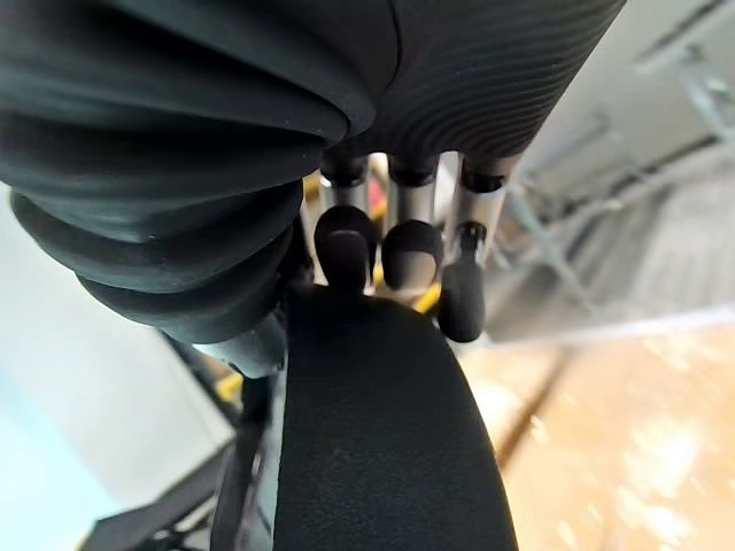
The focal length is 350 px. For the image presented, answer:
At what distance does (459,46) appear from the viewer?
60mm

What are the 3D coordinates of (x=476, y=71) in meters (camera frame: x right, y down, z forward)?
(0.023, -0.042, 0.066)

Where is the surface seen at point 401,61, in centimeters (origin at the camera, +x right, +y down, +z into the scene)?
(0.8, -4.1, 6.2)

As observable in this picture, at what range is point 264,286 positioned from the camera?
93mm

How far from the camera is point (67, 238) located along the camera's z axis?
0.07 meters

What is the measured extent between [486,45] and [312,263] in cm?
7.1

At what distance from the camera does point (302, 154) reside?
6.0 cm

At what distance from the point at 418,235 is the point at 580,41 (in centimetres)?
6.1

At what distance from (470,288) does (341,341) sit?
0.06m

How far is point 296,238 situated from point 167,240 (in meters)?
0.04

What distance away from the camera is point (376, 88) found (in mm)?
63

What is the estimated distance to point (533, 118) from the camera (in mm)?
82

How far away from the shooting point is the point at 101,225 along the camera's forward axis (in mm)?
62

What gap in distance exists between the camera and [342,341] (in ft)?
0.26

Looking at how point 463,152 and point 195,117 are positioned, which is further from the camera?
point 463,152

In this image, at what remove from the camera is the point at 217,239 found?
0.06 meters

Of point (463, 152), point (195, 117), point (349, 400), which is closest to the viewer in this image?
point (195, 117)

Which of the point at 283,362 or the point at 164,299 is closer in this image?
the point at 164,299

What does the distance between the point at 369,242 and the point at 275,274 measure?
3.2cm

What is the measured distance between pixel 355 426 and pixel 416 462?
0.48 inches

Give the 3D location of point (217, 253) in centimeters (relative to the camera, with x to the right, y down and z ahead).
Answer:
(-2.5, -0.7, 6.2)

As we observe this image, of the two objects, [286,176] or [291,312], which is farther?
[291,312]

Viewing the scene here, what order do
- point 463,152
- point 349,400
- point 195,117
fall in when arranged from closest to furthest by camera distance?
1. point 195,117
2. point 349,400
3. point 463,152
